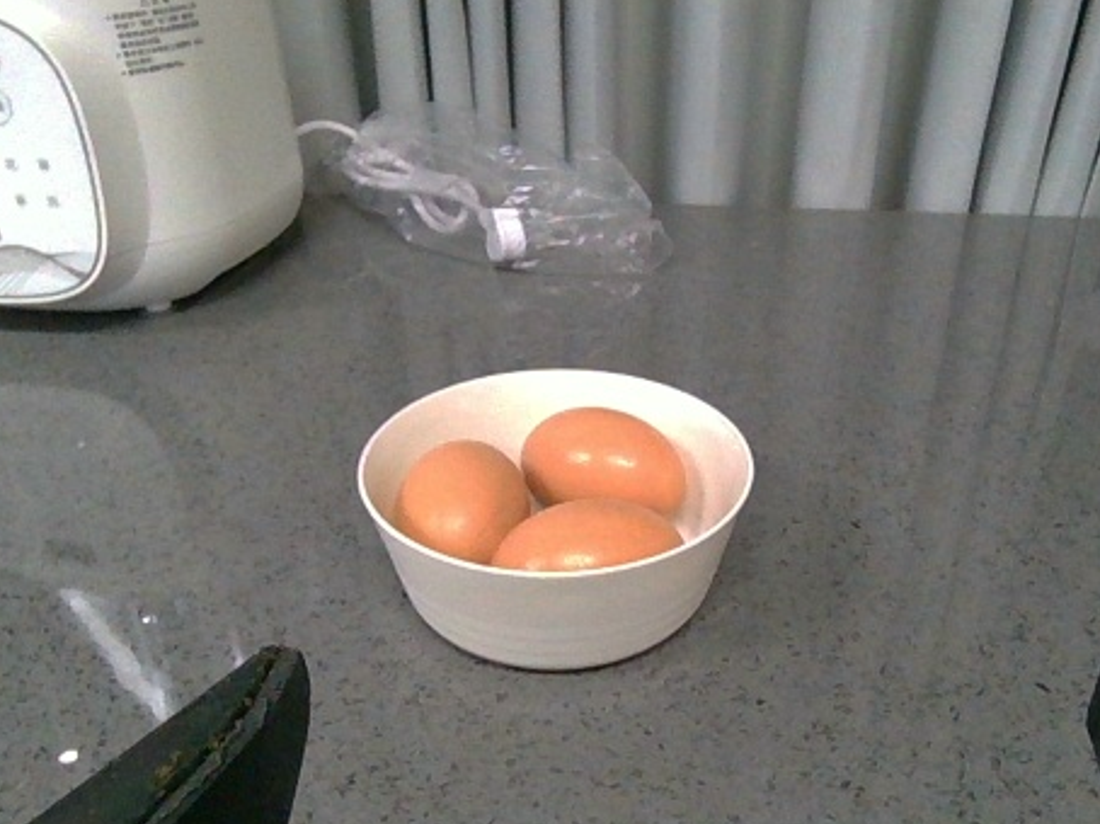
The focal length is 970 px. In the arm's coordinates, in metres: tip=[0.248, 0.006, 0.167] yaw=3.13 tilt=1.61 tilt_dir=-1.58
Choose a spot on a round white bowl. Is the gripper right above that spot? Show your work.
Round white bowl: at (558, 587)
Where the gripper would land: below the picture
Error right in the picture ≈ -0.022 m
Error up in the picture ≈ 0.126 m
Picture right, in the arm's axes = (cos(yaw), sin(yaw)) = (cos(3.13), sin(3.13)) = (-1.000, 0.012)
Picture up, in the arm's axes = (-sin(yaw), cos(yaw)) = (-0.012, -1.000)
Move = error right × picture right + error up × picture up = -0.022 × (-1.000, 0.012) + 0.126 × (-0.012, -1.000) = (0.020, -0.126) m
Goal = tip + move = (0.248, 0.006) + (0.020, -0.126) = (0.268, -0.120) m
Distance to move = √(0.020² + (-0.126)²) = 0.128 m
Lined up (within 0.02 m)? 0.128 ≥ 0.02, so no
